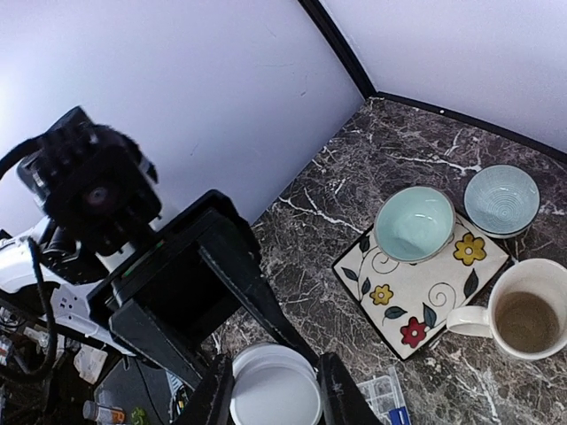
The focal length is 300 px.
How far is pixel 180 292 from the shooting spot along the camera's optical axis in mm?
148

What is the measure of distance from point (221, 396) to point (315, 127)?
2.378 feet

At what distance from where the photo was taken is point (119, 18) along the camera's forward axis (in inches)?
17.31

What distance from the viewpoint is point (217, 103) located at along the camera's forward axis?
1.988 ft

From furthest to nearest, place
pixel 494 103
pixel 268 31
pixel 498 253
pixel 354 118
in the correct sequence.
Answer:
pixel 354 118
pixel 268 31
pixel 494 103
pixel 498 253

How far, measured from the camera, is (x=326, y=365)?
0.083 m

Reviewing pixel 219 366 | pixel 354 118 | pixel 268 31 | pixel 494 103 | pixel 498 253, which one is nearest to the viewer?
pixel 219 366

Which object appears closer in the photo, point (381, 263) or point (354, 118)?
point (381, 263)

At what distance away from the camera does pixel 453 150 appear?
477 millimetres

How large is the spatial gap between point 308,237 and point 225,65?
39.3cm

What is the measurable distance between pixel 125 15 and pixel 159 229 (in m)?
0.526

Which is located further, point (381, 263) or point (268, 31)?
point (268, 31)

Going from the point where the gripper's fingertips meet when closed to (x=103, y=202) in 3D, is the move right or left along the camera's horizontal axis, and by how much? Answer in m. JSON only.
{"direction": "left", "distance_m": 0.060}

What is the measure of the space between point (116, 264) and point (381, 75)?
70.6 cm

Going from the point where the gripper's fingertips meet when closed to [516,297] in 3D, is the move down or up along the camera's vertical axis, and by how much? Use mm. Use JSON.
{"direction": "down", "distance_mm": 44}

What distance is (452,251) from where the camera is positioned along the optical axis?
1.270 ft

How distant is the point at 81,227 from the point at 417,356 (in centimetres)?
41.2

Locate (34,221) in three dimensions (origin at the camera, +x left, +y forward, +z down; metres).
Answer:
(0.530, 0.526, 0.019)

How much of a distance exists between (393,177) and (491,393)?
40.0 cm

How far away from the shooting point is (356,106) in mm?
763

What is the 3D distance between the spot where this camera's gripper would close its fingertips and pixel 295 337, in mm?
27

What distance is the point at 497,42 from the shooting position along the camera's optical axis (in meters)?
0.312

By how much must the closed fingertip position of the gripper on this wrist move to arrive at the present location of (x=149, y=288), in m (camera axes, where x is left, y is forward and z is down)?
(0.060, 0.040, -0.016)

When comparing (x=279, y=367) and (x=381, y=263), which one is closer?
(x=279, y=367)

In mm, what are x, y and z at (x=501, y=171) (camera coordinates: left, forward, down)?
(-323, 348, -60)

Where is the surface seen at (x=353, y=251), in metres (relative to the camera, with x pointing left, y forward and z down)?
(-0.129, 0.492, 0.063)

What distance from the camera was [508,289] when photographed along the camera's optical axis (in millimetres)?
241
